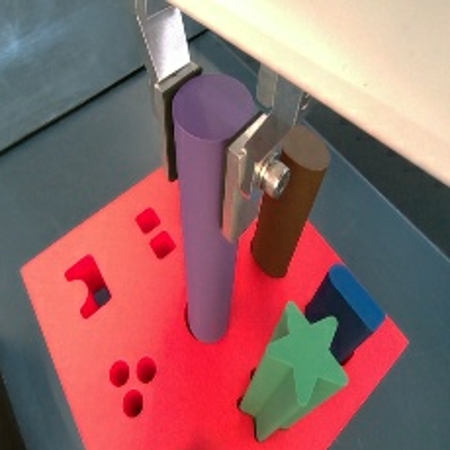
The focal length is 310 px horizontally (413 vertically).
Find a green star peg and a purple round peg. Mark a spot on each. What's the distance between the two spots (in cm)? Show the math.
Green star peg: pixel (298, 370), depth: about 12.9 cm
Purple round peg: pixel (208, 110), depth: about 11.8 cm
Offset in the image plane: about 8.8 cm
Depth offset = 12.9 - 11.8 = 1.1 cm
Straight-line distance = sqrt(offset in the image plane^2 + depth offset^2) = sqrt(8.8^2 + 1.1^2) = 8.9 cm
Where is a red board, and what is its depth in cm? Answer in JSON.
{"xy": [190, 405], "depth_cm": 21.9}
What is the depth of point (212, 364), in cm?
23.0
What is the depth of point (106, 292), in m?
0.306
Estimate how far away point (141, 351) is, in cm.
23.5
